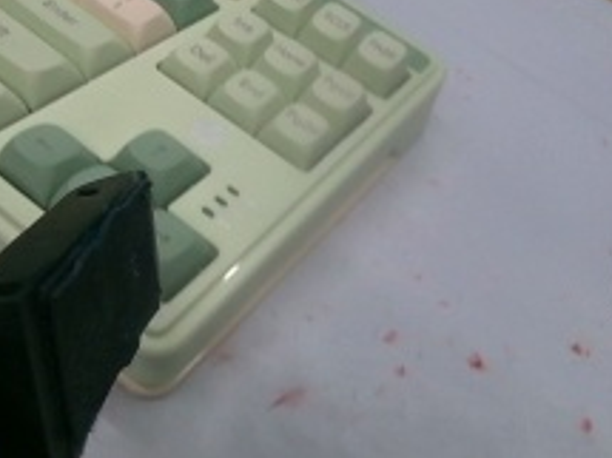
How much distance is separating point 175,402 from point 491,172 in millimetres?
154

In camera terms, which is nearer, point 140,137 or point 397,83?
point 140,137

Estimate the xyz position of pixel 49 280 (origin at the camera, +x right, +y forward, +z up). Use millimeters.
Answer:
(-28, 69, -5)

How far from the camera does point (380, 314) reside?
0.187 metres

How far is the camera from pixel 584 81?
0.315 m

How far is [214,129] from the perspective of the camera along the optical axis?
178 millimetres

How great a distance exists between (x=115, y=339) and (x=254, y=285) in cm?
7.9

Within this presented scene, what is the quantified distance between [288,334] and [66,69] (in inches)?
3.75

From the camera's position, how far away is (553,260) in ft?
0.732

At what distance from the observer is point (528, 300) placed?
8.14 inches

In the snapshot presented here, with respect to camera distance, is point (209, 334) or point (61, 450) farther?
point (209, 334)

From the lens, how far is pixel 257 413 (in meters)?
0.158

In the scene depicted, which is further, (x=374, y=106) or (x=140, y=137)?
(x=374, y=106)

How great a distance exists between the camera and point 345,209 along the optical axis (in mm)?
201

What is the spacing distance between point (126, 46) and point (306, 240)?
0.080m

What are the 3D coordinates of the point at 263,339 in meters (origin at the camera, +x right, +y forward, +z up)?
(-0.011, 0.170, -0.030)

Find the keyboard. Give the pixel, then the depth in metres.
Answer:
[92, 32], 0.180 metres

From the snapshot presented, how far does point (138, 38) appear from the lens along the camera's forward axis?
18.8cm
